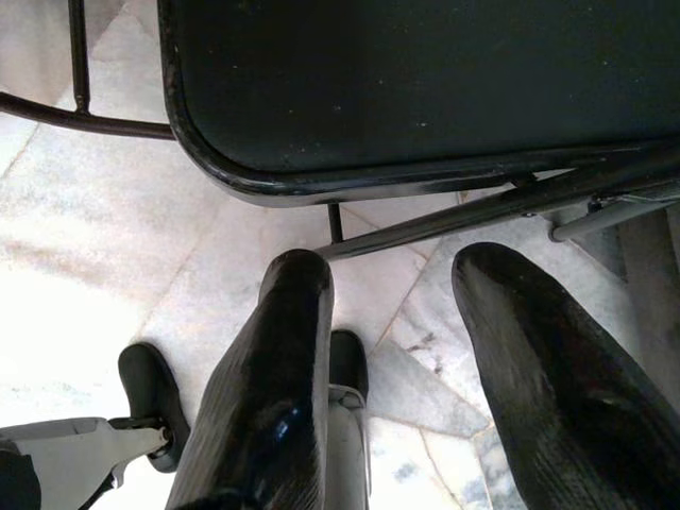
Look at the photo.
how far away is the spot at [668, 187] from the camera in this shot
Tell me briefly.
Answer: Around 0.250 meters.
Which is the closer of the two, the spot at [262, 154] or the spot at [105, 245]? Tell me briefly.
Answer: Going with the spot at [262, 154].
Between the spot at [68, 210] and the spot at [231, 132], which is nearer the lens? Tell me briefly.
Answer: The spot at [231, 132], by the look of it.
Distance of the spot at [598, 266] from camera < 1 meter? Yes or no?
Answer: Yes
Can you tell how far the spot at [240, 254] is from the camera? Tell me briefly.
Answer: About 0.668 meters from the camera.
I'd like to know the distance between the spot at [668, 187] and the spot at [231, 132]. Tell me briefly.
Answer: Best guess: 0.266 meters.
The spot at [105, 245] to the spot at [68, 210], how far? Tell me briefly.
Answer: ~0.084 meters
